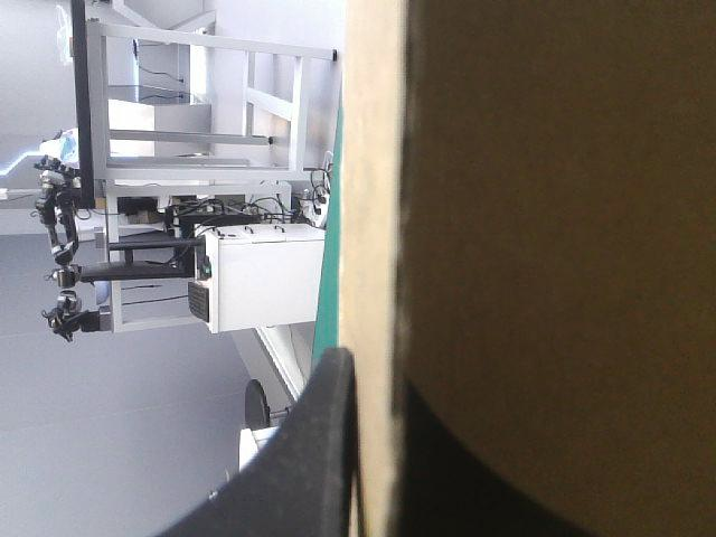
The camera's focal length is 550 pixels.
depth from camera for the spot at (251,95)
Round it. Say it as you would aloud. Two hundred ninety-nine centimetres.
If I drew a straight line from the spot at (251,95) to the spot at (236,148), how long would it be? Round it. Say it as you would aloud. Thirty-six centimetres.
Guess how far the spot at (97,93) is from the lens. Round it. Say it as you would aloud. Two hundred twenty-three centimetres.
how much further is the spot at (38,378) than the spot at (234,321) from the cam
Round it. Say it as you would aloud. Fifty-four centimetres.
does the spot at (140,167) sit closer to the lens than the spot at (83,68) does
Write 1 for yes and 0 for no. 0
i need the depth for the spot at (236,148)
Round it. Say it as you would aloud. Three hundred twenty-three centimetres.
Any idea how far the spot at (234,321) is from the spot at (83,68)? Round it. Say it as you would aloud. One hundred nineteen centimetres.
